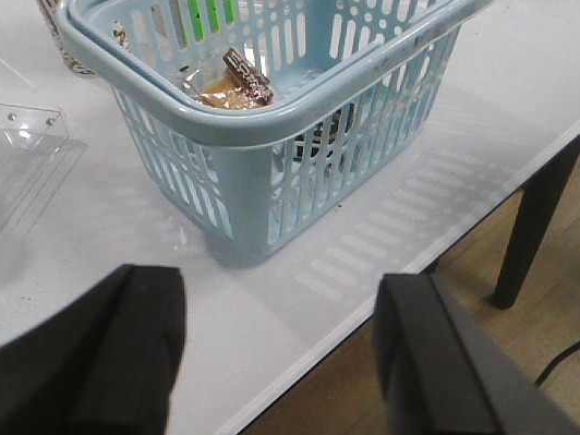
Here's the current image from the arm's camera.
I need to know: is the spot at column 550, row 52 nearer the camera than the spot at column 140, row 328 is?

Nope

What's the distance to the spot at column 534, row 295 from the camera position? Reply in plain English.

Around 1323 millimeters.

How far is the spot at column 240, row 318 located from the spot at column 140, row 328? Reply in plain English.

Close to 342 millimeters.

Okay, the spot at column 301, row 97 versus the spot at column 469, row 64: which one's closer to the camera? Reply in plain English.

the spot at column 301, row 97

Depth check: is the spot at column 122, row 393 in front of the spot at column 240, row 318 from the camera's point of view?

Yep

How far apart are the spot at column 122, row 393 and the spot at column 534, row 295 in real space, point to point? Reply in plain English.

I get 1396 millimeters.

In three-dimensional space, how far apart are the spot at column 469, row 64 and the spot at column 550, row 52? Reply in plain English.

Just about 106 millimeters.

